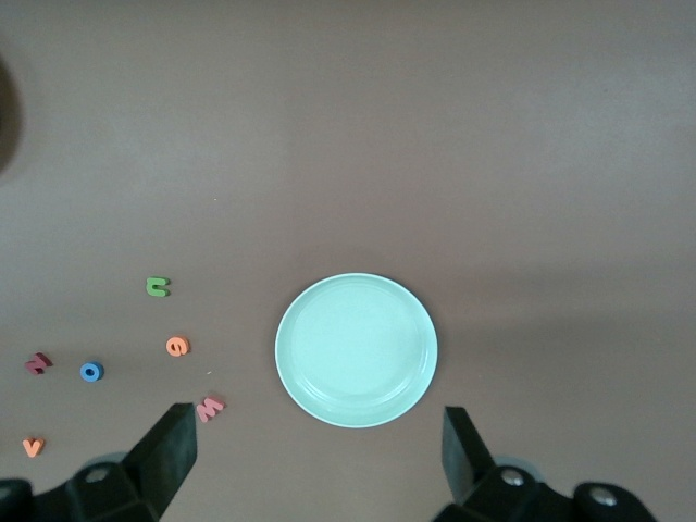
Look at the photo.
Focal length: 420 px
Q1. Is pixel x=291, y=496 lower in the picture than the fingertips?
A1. yes

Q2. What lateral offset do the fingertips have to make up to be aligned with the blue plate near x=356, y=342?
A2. right: 2.1 centimeters

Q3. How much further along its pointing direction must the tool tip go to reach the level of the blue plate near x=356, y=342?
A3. 36.4 centimeters

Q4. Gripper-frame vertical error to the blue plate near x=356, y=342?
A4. down: 8.3 centimeters

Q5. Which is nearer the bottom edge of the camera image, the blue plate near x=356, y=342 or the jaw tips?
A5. the jaw tips

